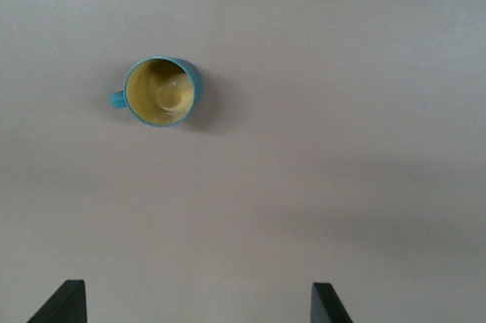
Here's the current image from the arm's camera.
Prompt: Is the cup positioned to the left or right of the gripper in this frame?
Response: left

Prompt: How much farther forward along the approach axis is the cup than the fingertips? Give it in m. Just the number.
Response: 0.378

